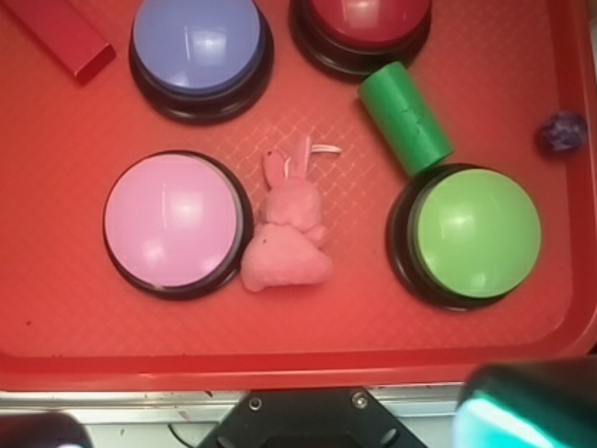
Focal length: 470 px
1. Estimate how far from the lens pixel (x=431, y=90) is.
Roughly 301 millimetres from the viewpoint.
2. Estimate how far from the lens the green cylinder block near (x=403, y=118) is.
Roughly 270 millimetres from the viewpoint.
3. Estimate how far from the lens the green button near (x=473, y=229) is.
Roughly 257 millimetres from the viewpoint.
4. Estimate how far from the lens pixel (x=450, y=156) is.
Roughly 297 millimetres from the viewpoint.
